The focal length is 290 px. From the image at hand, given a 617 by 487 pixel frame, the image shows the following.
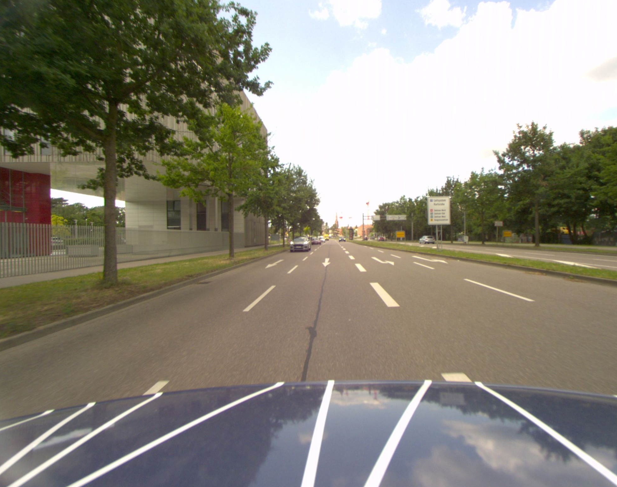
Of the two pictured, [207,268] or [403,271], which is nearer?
[403,271]

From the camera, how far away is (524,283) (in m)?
8.33

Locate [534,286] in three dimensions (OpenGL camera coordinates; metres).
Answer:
(6.66, -1.25, -7.90)

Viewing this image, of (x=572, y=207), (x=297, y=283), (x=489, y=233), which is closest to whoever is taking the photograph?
(x=297, y=283)

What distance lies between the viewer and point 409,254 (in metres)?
20.8

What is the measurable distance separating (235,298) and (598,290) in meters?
9.75

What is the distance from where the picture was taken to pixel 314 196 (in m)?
47.5

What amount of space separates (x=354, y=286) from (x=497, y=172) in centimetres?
2966

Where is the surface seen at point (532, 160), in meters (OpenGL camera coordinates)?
(20.14, 7.43, -23.94)

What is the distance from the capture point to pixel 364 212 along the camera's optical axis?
7122 cm

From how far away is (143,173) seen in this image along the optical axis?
36.8 feet

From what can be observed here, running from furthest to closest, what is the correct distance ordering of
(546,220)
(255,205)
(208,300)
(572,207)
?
1. (546,220)
2. (572,207)
3. (255,205)
4. (208,300)

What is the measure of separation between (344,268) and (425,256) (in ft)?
25.5

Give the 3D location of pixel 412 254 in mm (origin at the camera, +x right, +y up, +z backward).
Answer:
(8084, -808, -21412)

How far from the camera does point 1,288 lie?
1056 cm

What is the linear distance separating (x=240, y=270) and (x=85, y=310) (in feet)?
27.5

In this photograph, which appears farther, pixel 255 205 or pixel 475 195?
pixel 475 195

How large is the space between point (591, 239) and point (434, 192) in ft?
68.4

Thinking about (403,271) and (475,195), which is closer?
(403,271)

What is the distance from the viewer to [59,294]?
8.94m

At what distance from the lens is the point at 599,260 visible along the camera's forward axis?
576 inches

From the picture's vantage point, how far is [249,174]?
619 inches

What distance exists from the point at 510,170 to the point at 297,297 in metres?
27.1
